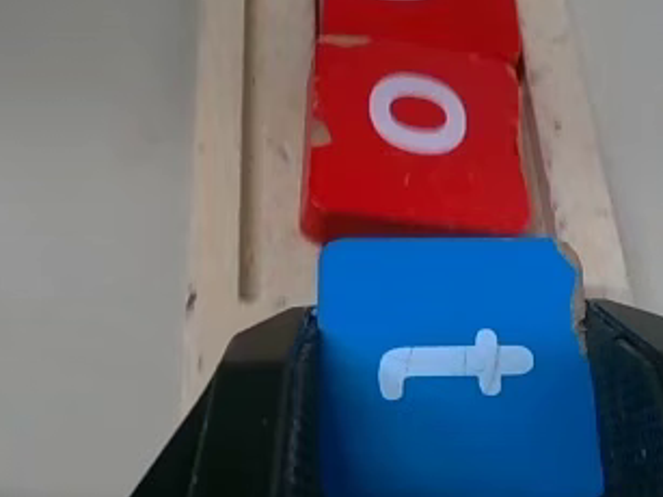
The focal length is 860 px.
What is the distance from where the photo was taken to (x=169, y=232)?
0.122 meters

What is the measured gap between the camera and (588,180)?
0.391 ft

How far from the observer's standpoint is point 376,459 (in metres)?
0.088

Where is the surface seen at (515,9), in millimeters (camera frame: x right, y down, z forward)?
(26, -34, 120)

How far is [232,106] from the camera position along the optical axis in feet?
0.402

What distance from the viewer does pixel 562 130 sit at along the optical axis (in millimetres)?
122

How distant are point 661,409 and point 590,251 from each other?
0.147 feet

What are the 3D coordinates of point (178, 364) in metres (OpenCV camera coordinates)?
(-0.020, 0.015, 0.113)

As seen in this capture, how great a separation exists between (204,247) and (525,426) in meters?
0.048

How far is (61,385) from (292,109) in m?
0.049

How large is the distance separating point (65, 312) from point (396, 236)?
46mm

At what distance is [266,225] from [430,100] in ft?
0.090

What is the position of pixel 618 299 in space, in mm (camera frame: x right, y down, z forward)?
(38, 7, 112)

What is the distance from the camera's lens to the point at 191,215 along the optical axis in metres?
0.115

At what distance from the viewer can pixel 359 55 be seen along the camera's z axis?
115mm

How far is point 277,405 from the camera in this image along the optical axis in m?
0.075

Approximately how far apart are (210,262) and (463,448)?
0.138 ft

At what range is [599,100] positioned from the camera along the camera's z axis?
131 millimetres
